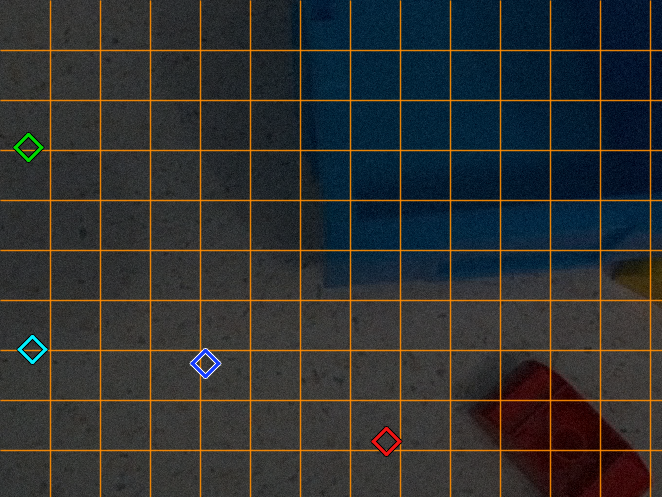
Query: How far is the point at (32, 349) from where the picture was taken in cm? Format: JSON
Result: {"result_cm": 31.2}
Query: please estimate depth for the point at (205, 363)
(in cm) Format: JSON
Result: {"result_cm": 31.2}
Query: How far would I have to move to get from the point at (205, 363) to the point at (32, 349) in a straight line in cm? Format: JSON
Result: {"result_cm": 7.3}
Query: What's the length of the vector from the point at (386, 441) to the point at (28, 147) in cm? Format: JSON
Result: {"result_cm": 21.0}
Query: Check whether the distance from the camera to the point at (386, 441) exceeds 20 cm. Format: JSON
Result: {"result": true}
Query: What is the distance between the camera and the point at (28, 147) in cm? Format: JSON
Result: {"result_cm": 34.8}
